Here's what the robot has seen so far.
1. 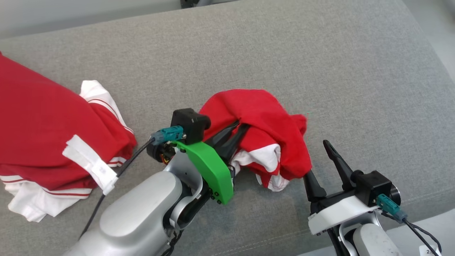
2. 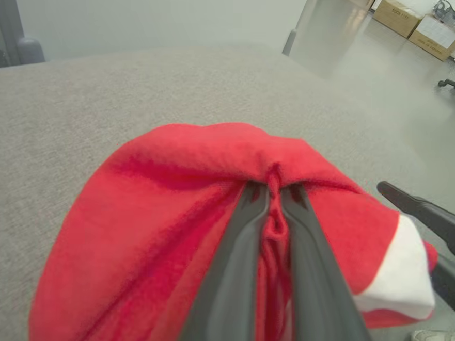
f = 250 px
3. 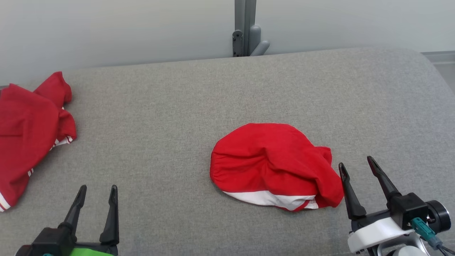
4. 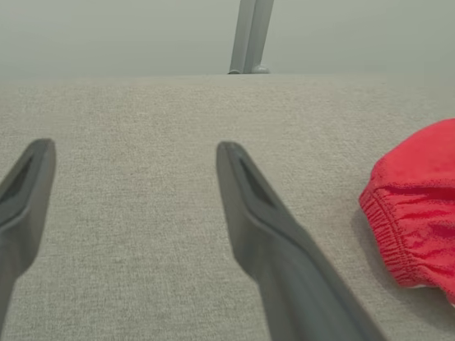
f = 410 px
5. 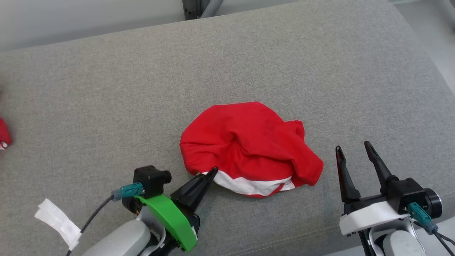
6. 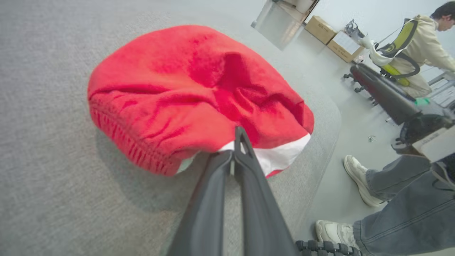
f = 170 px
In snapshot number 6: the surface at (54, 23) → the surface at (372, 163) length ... 160.3 cm
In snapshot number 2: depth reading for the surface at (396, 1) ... 289.0 cm
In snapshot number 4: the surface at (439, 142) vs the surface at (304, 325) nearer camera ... the surface at (304, 325)
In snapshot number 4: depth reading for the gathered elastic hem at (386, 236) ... 28.2 cm
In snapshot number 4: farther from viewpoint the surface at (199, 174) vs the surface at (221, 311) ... the surface at (199, 174)
